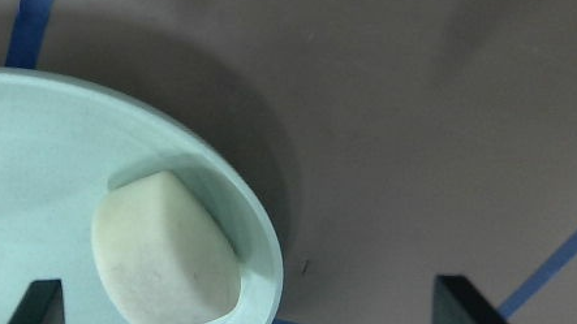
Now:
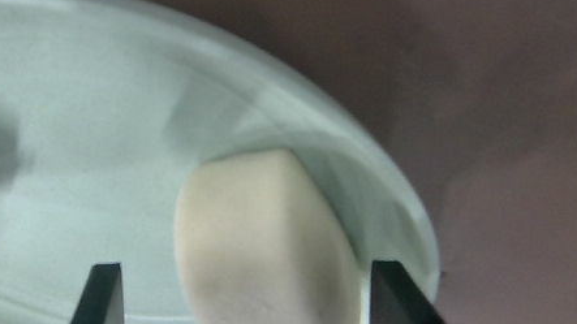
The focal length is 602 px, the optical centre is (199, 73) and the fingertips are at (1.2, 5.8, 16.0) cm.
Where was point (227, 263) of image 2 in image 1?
[128, 249]
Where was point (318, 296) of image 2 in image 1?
[193, 263]
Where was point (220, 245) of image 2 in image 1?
[123, 238]
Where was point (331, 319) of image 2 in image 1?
[205, 281]
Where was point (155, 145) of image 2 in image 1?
[76, 181]
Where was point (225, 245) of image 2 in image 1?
[126, 237]
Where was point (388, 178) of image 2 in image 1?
[234, 180]
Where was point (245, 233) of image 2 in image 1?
[139, 226]
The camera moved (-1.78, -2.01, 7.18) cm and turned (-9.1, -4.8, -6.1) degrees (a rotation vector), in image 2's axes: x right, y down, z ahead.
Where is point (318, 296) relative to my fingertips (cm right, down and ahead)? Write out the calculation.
In image 1: (193, 263)
Lens distortion: small
Corrected for the turn = (193, 263) rotated by (9.1, 4.8, 6.1) degrees = (228, 163)
Parallax in y = 163 - 296 = -133 px
Pixels from centre = 163 - 73 = 90 px
Depth = (focal length * move down - pixels from centre * move ahead) / parallax = (602 * (-2.01) - 90 * 7.18) / (-133) = (-1210.02 - 646.2) / (-133) = -1856.22 / (-133) = 14.0 cm
Right of the camera = (x - centre x) * depth / focal length = (318 - 199) * 14.0 / 602 = 2.8 cm
Down from the camera = (y - centre y) * depth / focal length = (296 - 73) * 14.0 / 602 = 5.2 cm
Offset = (right, down, depth) - fingertips = (2.8, 5.2, 14.0) - (1.2, 5.8, 16.0) = (1.6, -0.6, -2.0) cm
Would closing now pinch that exact spot? yes
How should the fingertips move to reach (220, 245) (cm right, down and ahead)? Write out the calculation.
In image 1: (123, 238)
Lens distortion: small
Corrected for the turn = (123, 238) rotated by (9.1, 4.8, 6.1) degrees = (164, 132)
Parallax in y = 132 - 245 = -113 px
Pixels from centre = 132 - 73 = 59 px
Depth = (focal length * move down - pixels from centre * move ahead) / parallax = (602 * (-2.01) - 59 * 7.18) / (-113) = (-1210.02 - 423.62) / (-113) = -1633.64 / (-113) = 14.5 cm
Right of the camera = (x - centre x) * depth / focal length = (220 - 199) * 14.5 / 602 = 0.5 cm
Down from the camera = (y - centre y) * depth / focal length = (245 - 73) * 14.5 / 602 = 4.1 cm
Offset = (right, down, depth) - fingertips = (0.5, 4.1, 14.5) - (1.2, 5.8, 16.0) = (-0.7, -1.7, -1.5) cm
Would closing now pinch that exact spot? no
